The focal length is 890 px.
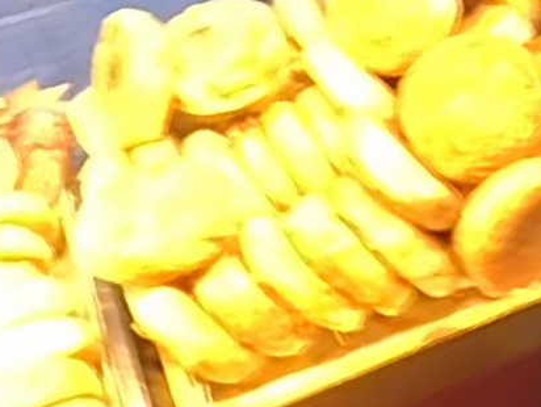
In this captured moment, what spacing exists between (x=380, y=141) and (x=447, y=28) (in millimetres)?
130

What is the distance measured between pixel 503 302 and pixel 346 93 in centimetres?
18.6

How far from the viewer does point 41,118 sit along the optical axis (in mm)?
757

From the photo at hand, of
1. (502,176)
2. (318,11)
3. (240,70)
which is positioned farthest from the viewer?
(318,11)

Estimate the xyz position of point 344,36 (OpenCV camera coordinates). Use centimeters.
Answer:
(5.8, -13.1, 68.3)

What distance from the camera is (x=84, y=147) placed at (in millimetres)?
732

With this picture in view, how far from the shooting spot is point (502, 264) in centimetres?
57.3

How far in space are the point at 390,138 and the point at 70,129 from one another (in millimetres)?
300

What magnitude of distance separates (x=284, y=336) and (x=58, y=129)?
0.939ft

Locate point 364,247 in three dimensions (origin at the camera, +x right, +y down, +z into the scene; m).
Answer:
(0.061, 0.028, 0.573)

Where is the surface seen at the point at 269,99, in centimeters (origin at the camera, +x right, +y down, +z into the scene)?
(0.0, -8.1, 68.4)

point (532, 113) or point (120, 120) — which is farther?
point (120, 120)

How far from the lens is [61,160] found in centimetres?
72.9

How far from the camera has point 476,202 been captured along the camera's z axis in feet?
1.87

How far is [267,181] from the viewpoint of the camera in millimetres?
664

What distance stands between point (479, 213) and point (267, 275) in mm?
143

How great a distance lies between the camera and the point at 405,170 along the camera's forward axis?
1.873 feet

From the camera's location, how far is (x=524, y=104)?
576 millimetres

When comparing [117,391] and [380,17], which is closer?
[117,391]

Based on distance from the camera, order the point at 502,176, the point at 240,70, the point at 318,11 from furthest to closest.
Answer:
1. the point at 318,11
2. the point at 240,70
3. the point at 502,176

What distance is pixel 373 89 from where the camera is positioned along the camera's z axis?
2.056 feet

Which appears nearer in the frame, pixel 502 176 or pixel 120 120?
pixel 502 176
